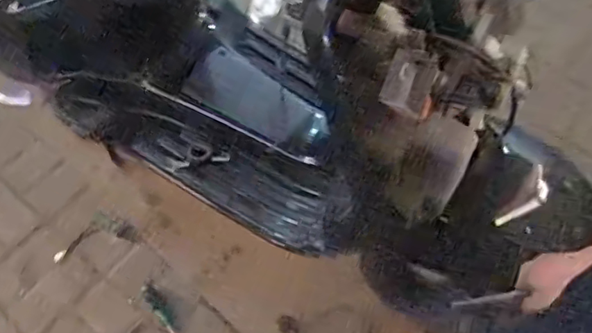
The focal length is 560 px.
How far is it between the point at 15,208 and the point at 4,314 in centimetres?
27.4

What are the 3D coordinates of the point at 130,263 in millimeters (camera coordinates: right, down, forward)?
(-393, 231, 1290)

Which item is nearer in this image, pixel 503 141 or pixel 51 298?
pixel 503 141

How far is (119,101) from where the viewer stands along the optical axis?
1.05m

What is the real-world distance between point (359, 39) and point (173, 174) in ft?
1.75

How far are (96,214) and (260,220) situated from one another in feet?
1.91

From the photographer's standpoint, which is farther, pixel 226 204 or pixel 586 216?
pixel 226 204

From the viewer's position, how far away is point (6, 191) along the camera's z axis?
137.6cm

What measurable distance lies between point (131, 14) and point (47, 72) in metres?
0.20

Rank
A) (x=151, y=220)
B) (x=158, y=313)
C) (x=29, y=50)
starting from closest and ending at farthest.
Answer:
(x=29, y=50) → (x=158, y=313) → (x=151, y=220)

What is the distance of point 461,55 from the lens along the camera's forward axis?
63.5 centimetres

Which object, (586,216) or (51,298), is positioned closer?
(586,216)

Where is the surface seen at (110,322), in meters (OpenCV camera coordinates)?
(-0.422, 0.356, 1.239)

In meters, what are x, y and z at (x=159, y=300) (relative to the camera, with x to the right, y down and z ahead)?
(-0.314, 0.308, 1.262)

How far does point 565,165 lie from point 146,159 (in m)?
0.72

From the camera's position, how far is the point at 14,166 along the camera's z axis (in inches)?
55.34

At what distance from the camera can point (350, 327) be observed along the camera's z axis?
127.7cm

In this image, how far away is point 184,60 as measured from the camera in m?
1.09

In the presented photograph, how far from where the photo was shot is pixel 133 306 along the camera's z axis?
1.24 meters

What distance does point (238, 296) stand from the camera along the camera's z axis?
4.276ft

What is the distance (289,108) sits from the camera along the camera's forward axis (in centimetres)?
107.9

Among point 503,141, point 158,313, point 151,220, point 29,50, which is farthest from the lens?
point 151,220

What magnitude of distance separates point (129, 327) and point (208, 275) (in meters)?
0.21
